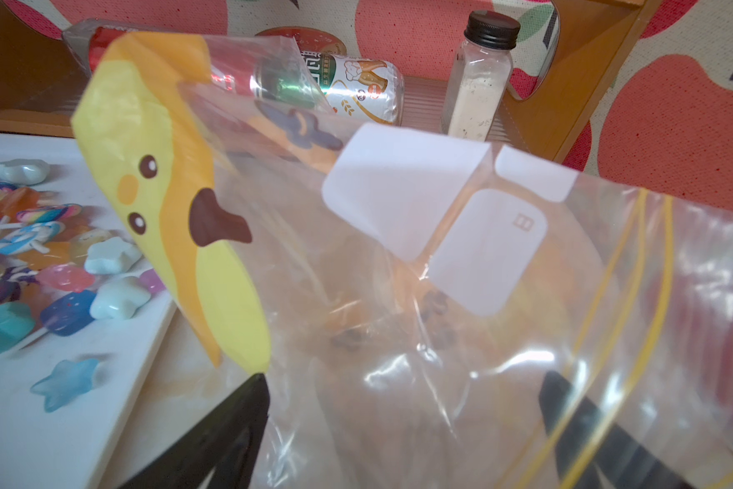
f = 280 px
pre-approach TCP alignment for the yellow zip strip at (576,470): Right by 5.0 cm, down by 0.6 cm
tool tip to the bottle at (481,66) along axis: 20.2 cm
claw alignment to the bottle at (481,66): Right by 6.4 cm, up by 9.8 cm
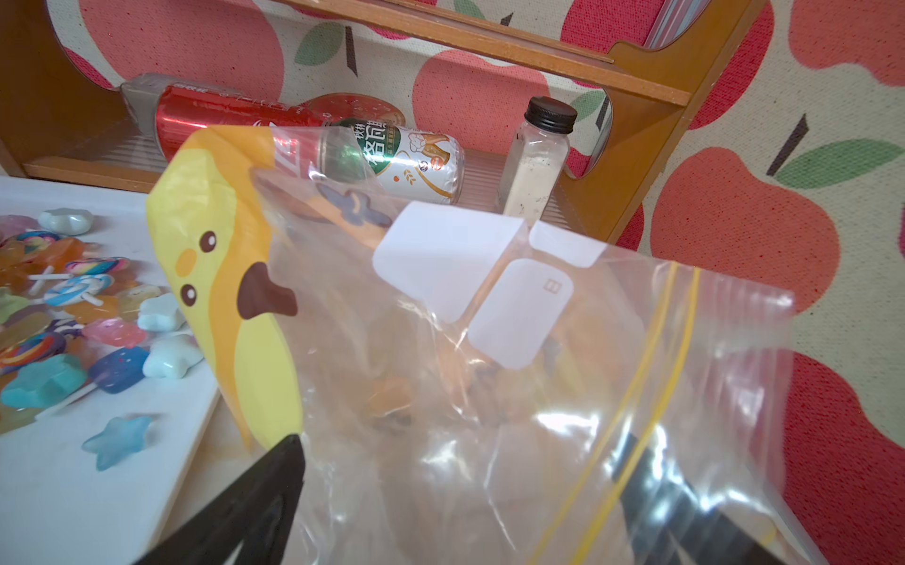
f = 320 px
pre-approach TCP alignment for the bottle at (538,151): Right by 7.2 cm, up by 5.3 cm
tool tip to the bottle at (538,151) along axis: 23.1 cm
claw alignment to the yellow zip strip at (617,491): Right by 7.8 cm, down by 6.8 cm
